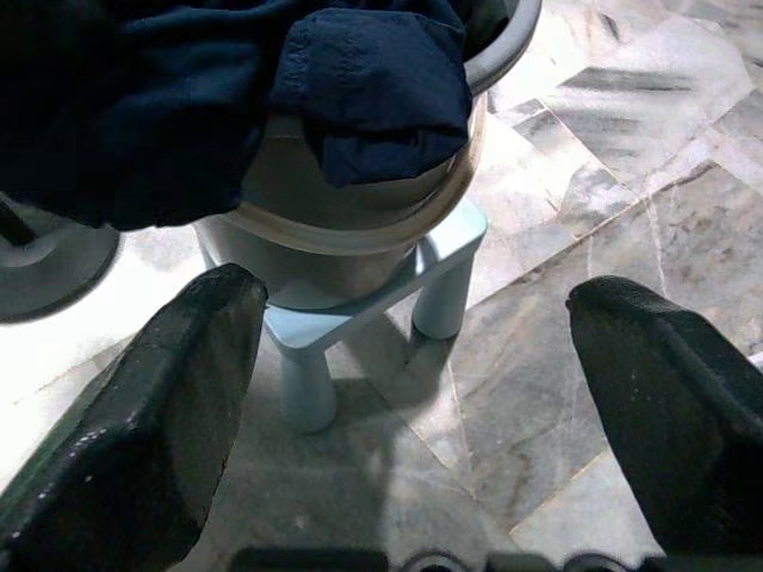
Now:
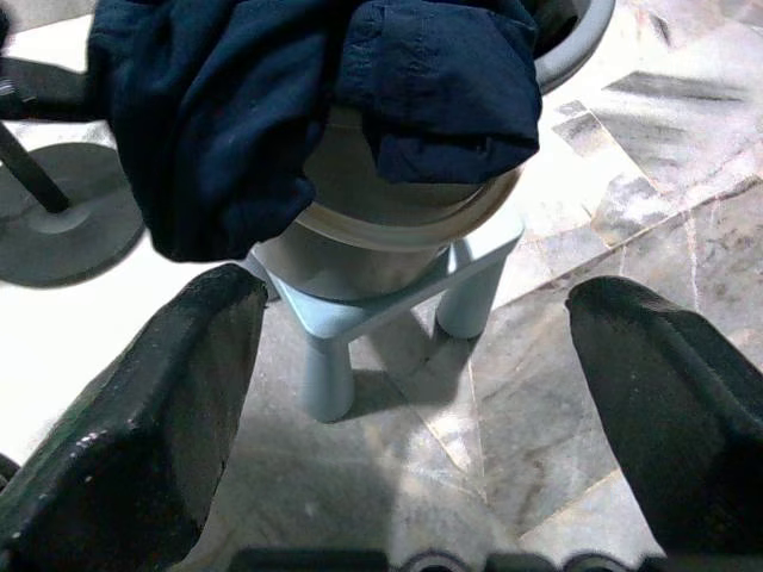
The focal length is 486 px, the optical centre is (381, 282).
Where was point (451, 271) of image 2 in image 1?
[419, 271]
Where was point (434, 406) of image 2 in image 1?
[417, 408]
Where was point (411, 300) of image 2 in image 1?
[384, 304]
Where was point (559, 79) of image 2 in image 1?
[495, 75]
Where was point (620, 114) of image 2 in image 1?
[577, 110]
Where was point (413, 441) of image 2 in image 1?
[398, 444]
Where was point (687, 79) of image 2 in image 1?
[637, 72]
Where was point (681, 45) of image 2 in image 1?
[629, 41]
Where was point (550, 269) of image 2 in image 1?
[521, 264]
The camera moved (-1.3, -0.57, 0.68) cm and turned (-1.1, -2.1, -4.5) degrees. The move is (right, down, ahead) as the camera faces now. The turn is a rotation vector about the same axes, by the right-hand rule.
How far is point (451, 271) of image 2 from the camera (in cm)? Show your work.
Match in image 1: (419, 271)
Lens distortion: small
Corrected for the turn = (419, 271) rotated by (1.1, 2.1, 4.5) degrees = (438, 265)
Parallax in x = 438 − 451 = -13 px
Pixels from centre = 438 − 381 = 57 px
Depth = (focal length × move right − pixels from centre × move ahead) / parallax = (486 × (-1.3) − 57 × 0.68) / (-13) = (-631.8 − 38.76) / (-13) = -670.56 / (-13) = 51.6 cm
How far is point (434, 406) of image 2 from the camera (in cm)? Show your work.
Match in image 1: (417, 408)
Lens distortion: small
Corrected for the turn = (417, 408) rotated by (1.1, 2.1, 4.5) degrees = (425, 402)
Parallax in x = 425 − 434 = -9 px, too small to triangulate
Depth ≈ 72.9 cm
